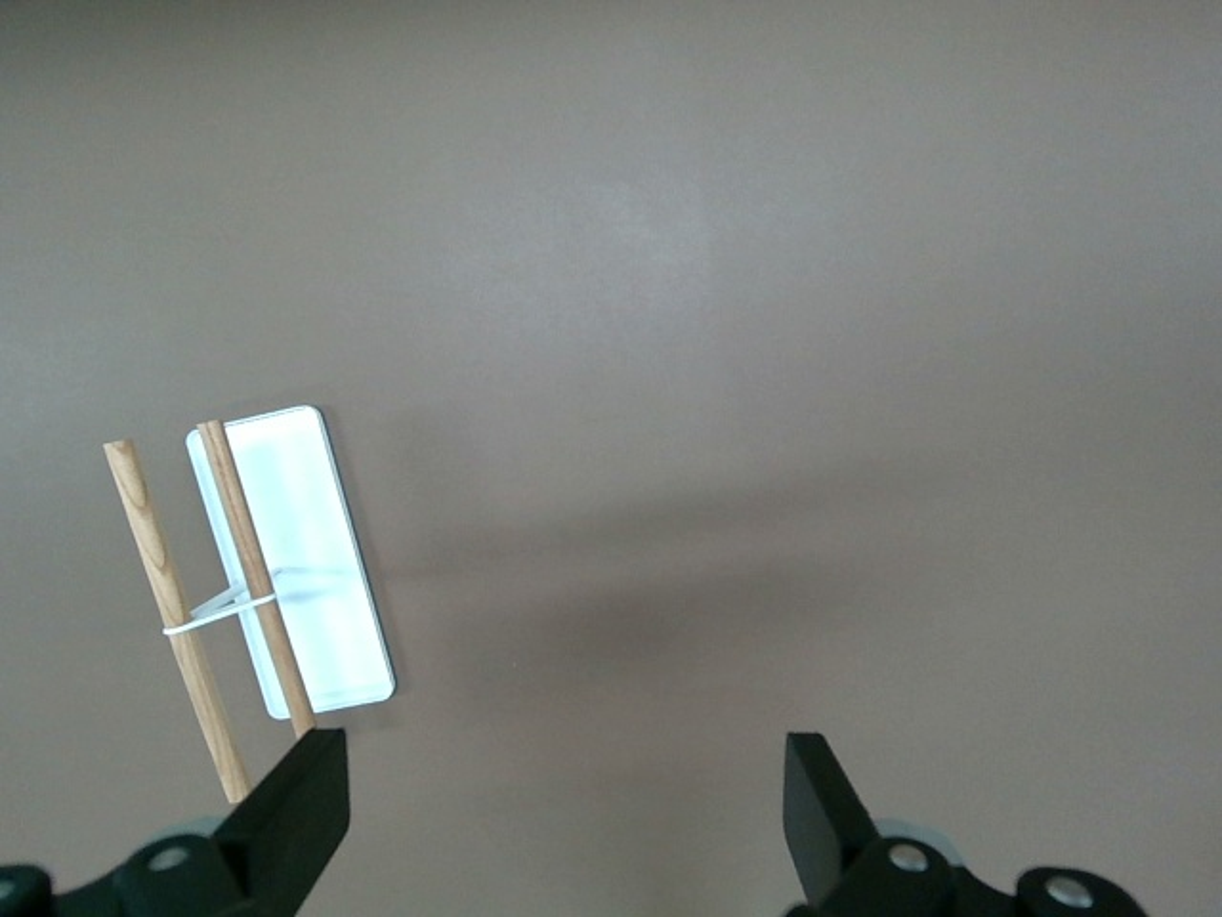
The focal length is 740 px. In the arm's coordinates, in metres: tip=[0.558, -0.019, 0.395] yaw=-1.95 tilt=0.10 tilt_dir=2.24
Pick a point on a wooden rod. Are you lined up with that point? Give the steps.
Wooden rod: pixel (121, 453)
Where the gripper would land: (630, 456)
Offset right in the picture: about -0.297 m
Offset up in the picture: about 0.027 m
Picture right, in the arm's axes = (cos(yaw), sin(yaw)) = (cos(-1.95), sin(-1.95)) = (-0.370, -0.929)
Picture up, in the arm's axes = (-sin(yaw), cos(yaw)) = (0.929, -0.370)
Move = offset right * picture right + offset up * picture up = -0.297 * (-0.370, -0.929) + 0.027 * (0.929, -0.370) = (0.135, 0.266) m
New position = tip + move = (0.558, -0.019) + (0.135, 0.266) = (0.693, 0.247) m
Distance to move = sqrt(0.135^2 + 0.266^2) = 0.298 m
Lined up (within 0.02 m)? 0.298 >= 0.02, so no
